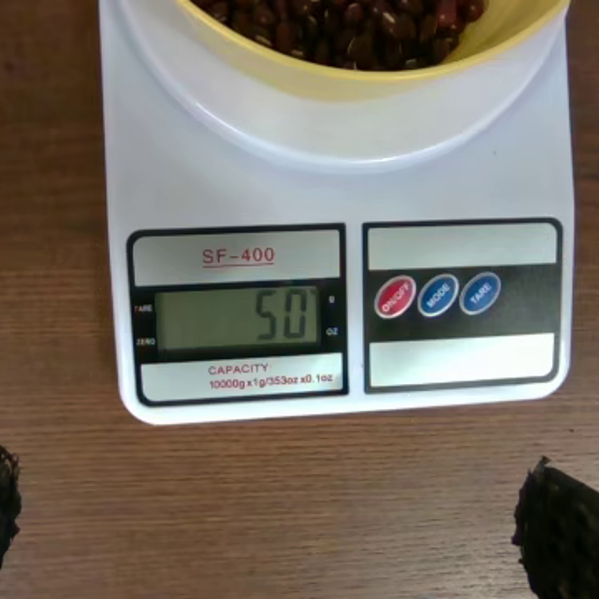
### Estimate where the grey display is relative to the camera in 3D, returning x, y, z in cm with axes x right, y down, z forward.
(-1.6, 0.5, 17.2)

